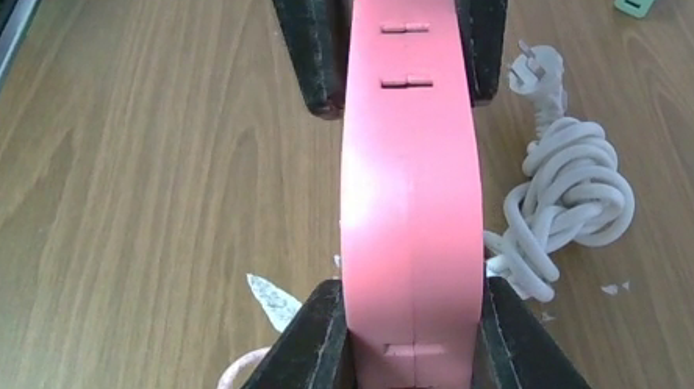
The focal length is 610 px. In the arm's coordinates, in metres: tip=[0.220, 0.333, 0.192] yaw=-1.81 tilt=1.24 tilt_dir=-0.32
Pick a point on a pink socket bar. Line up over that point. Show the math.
Pink socket bar: at (413, 250)
Going straight down, the gripper lands at: (413, 314)
Offset right in the image ≈ -0.006 m
Offset up in the image ≈ -0.006 m (measured in the arm's xy plane; from this camera angle, the point appears above the landing spot)
Image right, in the arm's axes = (cos(yaw), sin(yaw)) = (cos(-1.81), sin(-1.81)) = (-0.237, -0.972)
Image up, in the arm's axes = (-sin(yaw), cos(yaw)) = (0.972, -0.237)
Move = offset right * image right + offset up * image up = -0.006 * (-0.237, -0.972) + (-0.006) * (0.972, -0.237) = (-0.004, 0.007) m
Target = tip + move = (0.220, 0.333) + (-0.004, 0.007) = (0.216, 0.340) m
Distance to move = sqrt((-0.004)^2 + 0.007^2) = 0.008 m
Lined up already (within 0.02 m)? 0.008 < 0.02, so yes
